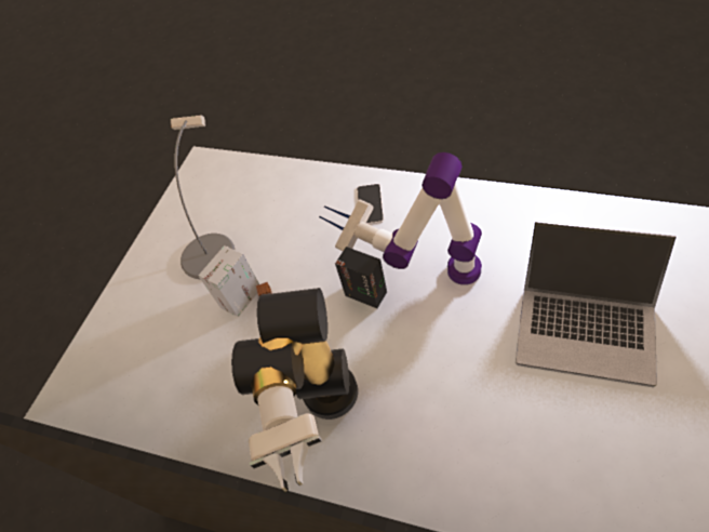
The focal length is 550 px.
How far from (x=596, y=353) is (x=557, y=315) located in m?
0.13

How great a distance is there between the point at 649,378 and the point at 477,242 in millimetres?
507

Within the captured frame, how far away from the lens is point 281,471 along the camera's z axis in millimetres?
898

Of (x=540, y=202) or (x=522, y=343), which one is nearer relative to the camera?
(x=522, y=343)

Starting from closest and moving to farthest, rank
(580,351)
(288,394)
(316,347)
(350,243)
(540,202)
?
(288,394), (316,347), (580,351), (350,243), (540,202)

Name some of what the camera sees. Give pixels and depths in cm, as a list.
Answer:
- box [230, 280]: 143.5 cm
- laptop [592, 302]: 136.9 cm
- phone [373, 198]: 168.7 cm

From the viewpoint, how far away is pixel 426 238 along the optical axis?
5.184 ft

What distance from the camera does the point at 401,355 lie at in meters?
1.38

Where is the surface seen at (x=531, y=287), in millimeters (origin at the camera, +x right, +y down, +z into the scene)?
(457, 54, 1409)

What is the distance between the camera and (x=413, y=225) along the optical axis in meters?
1.30

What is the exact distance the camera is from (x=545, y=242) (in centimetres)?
134.1

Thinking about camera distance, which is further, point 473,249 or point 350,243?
point 350,243

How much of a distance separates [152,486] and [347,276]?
2.147ft

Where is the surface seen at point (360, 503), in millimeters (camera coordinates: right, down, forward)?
(13, 518, 1195)

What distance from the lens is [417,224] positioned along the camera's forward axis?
4.261ft

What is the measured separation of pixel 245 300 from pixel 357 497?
606 mm

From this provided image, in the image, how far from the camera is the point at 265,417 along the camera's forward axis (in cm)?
94.9

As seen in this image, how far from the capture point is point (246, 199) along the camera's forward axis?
1.78 m
